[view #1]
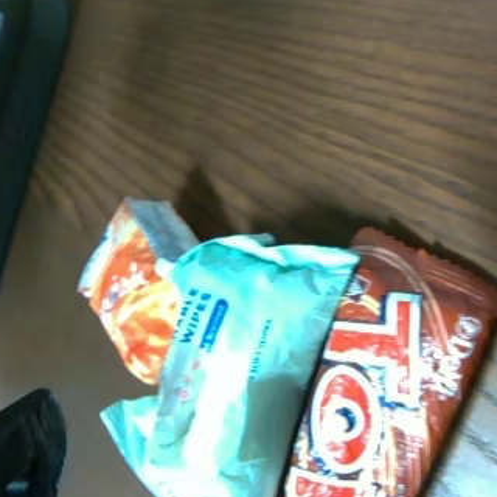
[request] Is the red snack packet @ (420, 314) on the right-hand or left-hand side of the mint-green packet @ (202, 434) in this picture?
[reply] right
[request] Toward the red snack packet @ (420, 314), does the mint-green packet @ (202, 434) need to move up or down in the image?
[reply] up
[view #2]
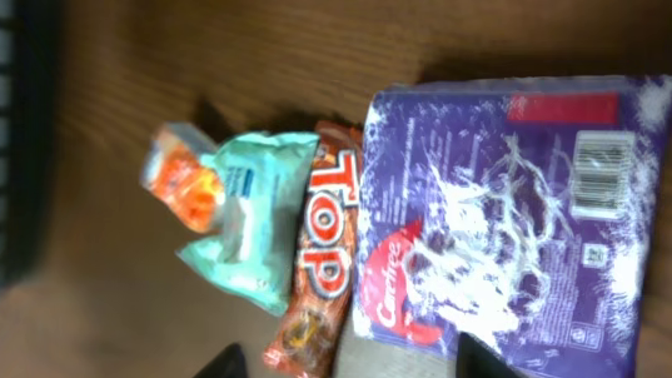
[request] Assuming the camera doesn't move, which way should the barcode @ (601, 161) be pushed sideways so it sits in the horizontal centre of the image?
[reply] left
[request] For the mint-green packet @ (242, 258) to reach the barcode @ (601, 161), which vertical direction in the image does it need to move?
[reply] up
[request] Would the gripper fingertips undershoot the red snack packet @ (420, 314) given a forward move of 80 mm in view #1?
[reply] no
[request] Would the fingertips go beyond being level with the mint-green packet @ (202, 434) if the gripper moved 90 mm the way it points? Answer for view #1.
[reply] yes
